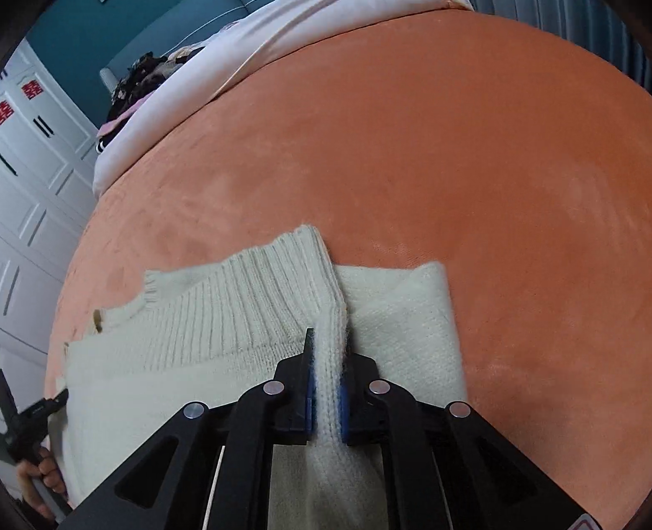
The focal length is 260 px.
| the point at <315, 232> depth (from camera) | 6.1 inches |
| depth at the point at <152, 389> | 5.4 inches |
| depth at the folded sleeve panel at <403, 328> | 4.4 inches |
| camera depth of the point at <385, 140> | 7.6 inches |
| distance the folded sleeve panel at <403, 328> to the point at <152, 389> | 6.8 inches |
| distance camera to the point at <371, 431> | 2.5 inches |
